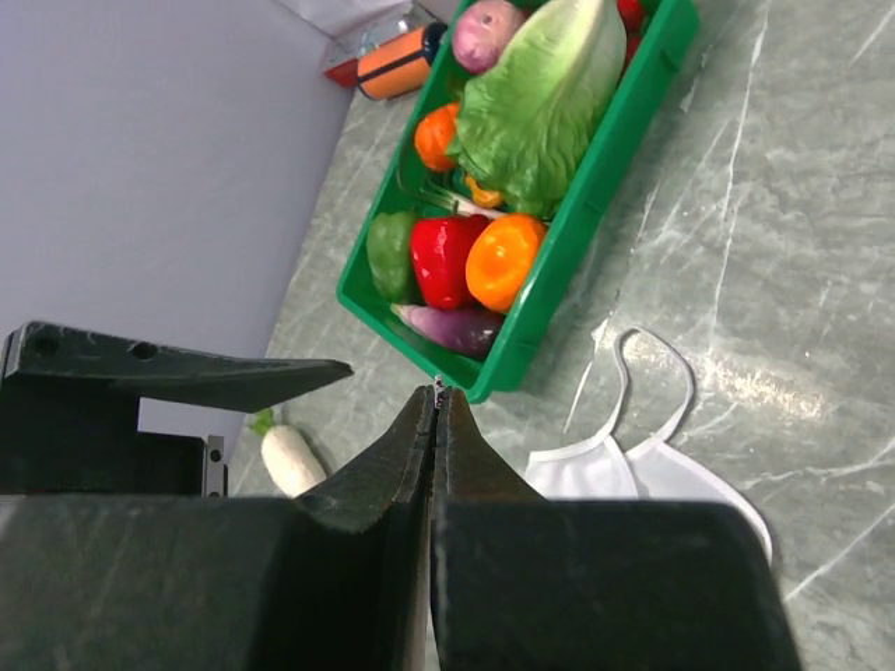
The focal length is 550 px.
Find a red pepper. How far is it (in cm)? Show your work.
Pixel: (442, 241)
Edge pixels: (436, 308), (452, 216)
Apparent size = sqrt((452 - 436)^2 + (308 - 216)^2) = 93 px
Real size ≈ 8.6 cm
Depth = focal length * real size / apparent size = 550 * 8.6 / 93 = 50.9 cm
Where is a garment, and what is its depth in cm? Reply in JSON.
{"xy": [589, 469], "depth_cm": 42.2}
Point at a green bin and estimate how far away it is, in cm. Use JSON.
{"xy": [673, 28], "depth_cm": 40.2}
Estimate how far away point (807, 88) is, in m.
0.373
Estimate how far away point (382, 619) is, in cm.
6.0
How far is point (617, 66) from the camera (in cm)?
42.0
